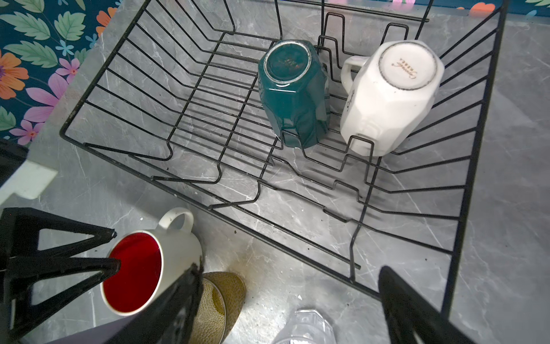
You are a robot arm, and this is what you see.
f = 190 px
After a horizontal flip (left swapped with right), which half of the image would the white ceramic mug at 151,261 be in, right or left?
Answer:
right
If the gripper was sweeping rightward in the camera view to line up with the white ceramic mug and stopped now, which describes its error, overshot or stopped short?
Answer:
overshot
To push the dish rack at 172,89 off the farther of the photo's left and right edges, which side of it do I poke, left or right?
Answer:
left
